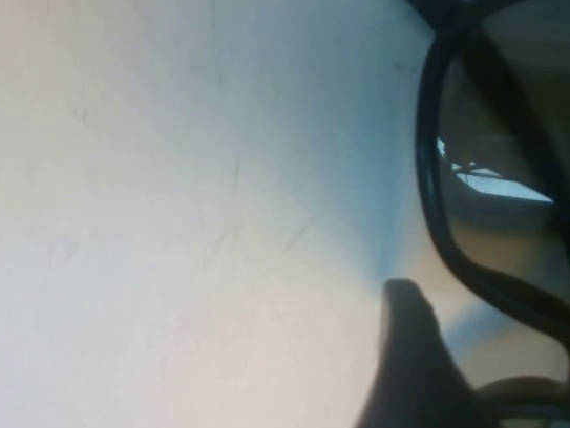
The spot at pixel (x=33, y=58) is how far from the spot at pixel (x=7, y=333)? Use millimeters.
Looks like 60 millimeters.
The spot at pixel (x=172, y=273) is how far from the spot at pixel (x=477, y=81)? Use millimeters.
Looks like 74 millimeters.
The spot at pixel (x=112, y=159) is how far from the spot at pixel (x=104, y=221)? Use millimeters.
Looks like 13 millimeters.
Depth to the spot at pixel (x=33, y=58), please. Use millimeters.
Maybe 124 millimeters.
